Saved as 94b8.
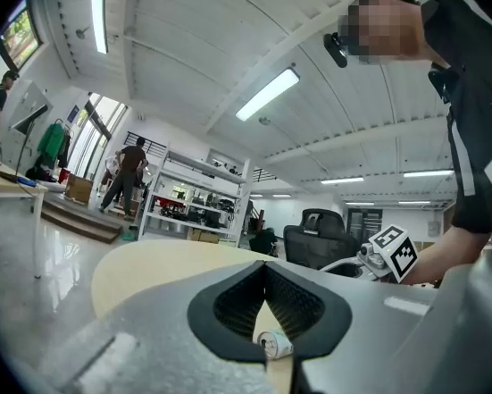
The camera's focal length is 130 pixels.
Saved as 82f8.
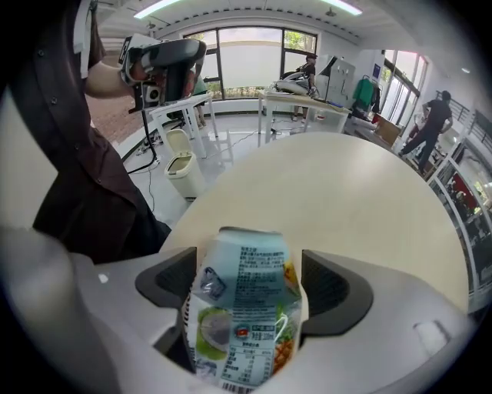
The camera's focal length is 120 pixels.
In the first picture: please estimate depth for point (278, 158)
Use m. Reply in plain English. Somewhere near 3.49 m.
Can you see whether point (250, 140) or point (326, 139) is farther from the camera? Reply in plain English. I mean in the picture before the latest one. Point (250, 140) lies farther out.
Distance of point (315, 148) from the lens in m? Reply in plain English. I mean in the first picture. The depth is 2.54 m.
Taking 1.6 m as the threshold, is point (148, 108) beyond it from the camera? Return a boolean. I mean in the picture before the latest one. True
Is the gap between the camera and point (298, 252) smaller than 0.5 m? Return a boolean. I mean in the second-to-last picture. False
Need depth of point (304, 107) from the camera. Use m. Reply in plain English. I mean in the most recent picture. Its depth is about 2.24 m.
